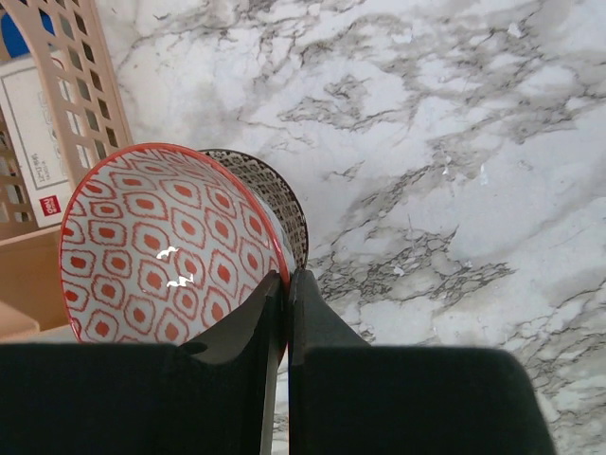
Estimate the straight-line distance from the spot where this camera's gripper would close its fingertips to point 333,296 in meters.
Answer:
0.153

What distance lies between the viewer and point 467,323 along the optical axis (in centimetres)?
29.6

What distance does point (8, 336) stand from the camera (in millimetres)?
261

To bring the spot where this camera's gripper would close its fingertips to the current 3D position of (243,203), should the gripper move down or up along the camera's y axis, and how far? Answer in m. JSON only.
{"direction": "up", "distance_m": 0.032}

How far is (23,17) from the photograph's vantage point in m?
0.197

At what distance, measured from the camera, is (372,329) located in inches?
11.68

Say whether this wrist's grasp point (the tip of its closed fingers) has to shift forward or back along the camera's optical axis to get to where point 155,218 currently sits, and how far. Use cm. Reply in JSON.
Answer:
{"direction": "forward", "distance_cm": 2.9}

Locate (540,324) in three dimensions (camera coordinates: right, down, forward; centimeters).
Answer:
(18.8, 7.4, 29.5)

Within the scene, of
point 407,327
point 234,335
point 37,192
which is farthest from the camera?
point 407,327

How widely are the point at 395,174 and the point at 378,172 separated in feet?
0.044

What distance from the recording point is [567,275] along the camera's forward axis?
29.2 centimetres

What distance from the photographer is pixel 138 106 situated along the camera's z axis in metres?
0.289

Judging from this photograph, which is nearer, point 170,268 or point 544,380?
point 170,268

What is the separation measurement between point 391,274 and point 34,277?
0.838 feet

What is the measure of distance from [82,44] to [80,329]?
208mm

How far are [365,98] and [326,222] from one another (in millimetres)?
101

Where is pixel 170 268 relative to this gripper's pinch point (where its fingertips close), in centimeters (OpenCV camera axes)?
(-6.0, -0.1, 3.4)

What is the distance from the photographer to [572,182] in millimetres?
288

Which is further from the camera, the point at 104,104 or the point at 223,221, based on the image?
the point at 104,104

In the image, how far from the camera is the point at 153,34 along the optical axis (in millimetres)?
286

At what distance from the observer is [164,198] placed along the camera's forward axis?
6.90 inches

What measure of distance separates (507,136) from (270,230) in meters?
0.236

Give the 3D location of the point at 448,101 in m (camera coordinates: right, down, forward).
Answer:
(0.110, -0.101, 0.286)

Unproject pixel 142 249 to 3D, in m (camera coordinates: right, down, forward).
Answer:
(-0.080, 0.008, 0.181)

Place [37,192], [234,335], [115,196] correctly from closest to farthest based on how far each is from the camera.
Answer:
[234,335]
[115,196]
[37,192]

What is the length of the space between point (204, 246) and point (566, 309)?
11.32 inches
